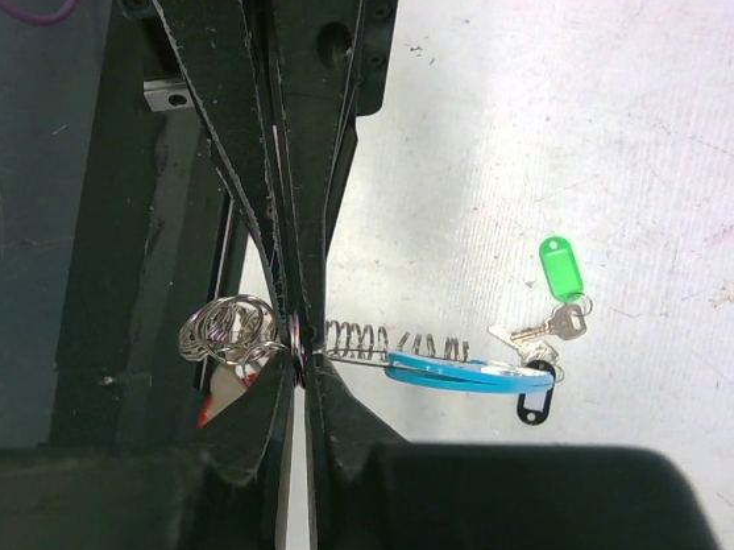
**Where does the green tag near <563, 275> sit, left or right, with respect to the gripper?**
Right

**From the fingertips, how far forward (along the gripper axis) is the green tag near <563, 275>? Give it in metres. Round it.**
0.18 metres

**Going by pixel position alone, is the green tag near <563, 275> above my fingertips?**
Yes

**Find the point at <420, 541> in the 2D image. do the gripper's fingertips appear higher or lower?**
Higher

